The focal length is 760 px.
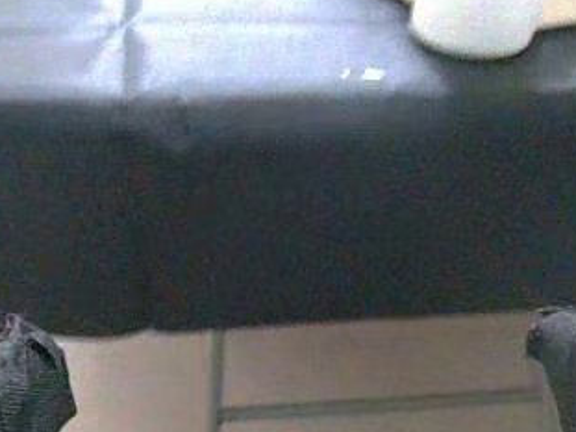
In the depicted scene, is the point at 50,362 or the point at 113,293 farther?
the point at 113,293

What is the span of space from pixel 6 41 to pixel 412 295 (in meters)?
0.210

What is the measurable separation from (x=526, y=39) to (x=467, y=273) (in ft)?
0.333

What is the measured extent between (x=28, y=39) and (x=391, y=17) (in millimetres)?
164

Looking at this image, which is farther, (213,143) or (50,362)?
(213,143)

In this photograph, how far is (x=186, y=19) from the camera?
1.166ft

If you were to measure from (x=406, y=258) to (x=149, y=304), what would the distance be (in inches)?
4.48

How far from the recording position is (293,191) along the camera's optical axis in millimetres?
309

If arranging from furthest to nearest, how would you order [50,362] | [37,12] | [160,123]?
[37,12] → [160,123] → [50,362]

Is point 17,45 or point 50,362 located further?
point 17,45

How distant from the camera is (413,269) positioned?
0.335 m

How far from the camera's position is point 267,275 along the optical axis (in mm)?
326

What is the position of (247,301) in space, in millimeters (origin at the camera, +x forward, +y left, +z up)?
(331, 18, -38)

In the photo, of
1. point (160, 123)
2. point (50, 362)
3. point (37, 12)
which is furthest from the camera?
point (37, 12)

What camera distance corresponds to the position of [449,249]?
33.2 cm

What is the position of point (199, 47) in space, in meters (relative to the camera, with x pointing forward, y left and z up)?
(0.331, 0.039, 0.072)

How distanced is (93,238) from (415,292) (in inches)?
5.63

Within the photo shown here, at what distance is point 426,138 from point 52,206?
0.151 meters

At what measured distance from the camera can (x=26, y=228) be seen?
0.989 ft

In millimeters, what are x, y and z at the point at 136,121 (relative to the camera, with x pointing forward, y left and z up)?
(291, 58, 36)

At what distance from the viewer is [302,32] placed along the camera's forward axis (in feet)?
1.137

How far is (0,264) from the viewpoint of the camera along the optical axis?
1.006 ft

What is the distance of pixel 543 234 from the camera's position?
33.6cm
